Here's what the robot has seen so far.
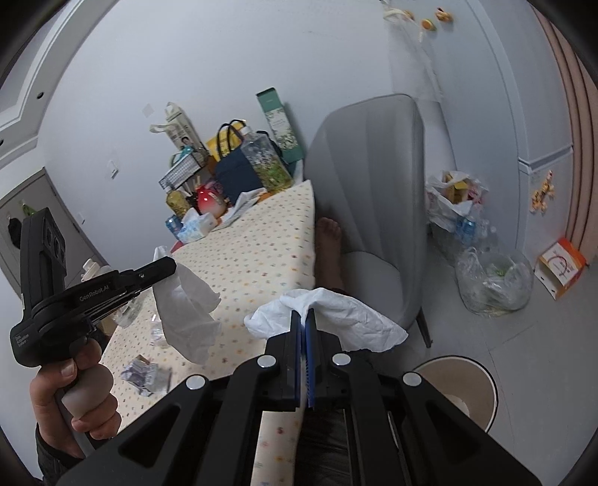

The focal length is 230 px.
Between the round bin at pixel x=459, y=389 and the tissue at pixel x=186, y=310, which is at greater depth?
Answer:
round bin
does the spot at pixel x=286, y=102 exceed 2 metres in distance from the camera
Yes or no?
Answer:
no
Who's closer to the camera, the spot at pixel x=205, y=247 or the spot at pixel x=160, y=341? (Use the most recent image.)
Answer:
spot at pixel x=160, y=341
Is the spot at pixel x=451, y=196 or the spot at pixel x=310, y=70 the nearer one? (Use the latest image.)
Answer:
spot at pixel x=310, y=70
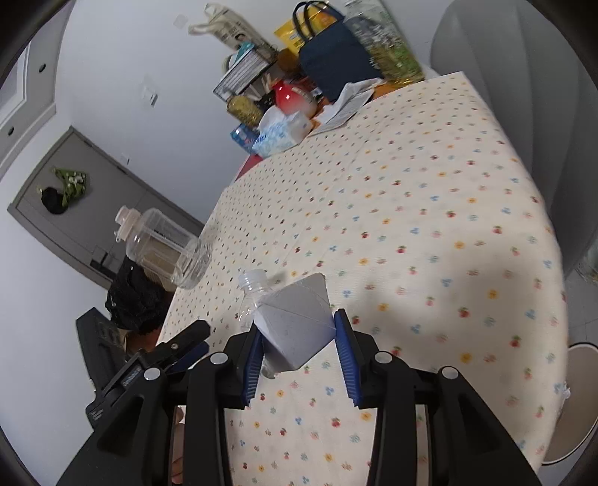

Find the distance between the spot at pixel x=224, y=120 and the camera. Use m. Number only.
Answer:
0.947
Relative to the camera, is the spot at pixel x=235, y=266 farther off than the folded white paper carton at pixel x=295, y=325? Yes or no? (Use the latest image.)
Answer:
yes
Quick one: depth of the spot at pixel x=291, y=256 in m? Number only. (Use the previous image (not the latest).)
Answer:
0.377
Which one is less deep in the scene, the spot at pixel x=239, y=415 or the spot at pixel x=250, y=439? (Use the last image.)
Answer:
spot at pixel x=250, y=439
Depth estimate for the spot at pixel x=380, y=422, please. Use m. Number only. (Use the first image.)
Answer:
0.048
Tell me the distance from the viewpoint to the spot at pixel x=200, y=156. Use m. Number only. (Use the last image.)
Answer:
1.188
